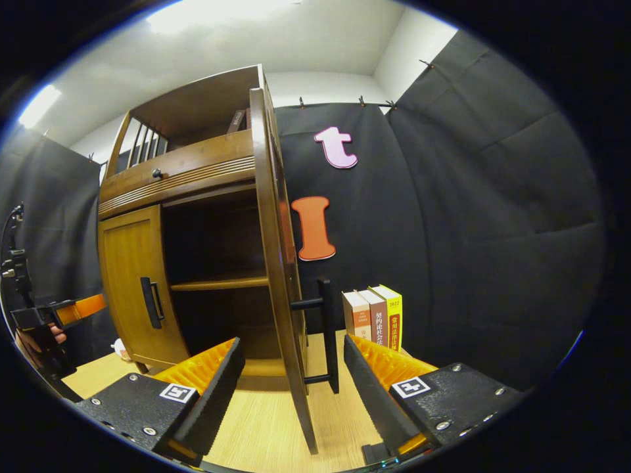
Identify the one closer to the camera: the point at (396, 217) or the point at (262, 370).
the point at (262, 370)
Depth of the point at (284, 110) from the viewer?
1038 mm
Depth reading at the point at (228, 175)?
427 mm
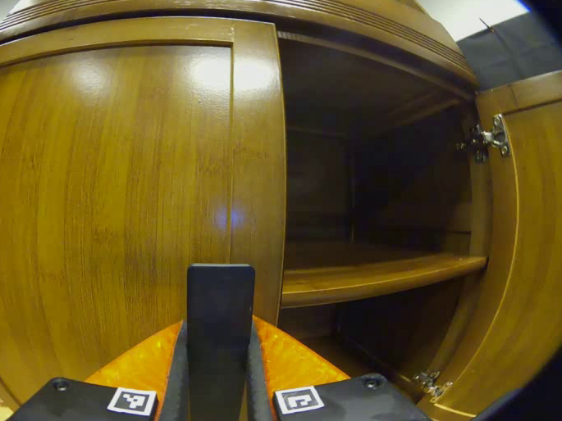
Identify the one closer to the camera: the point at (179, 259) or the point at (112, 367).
the point at (112, 367)
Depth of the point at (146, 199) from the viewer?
134 mm
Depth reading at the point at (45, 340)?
108 mm
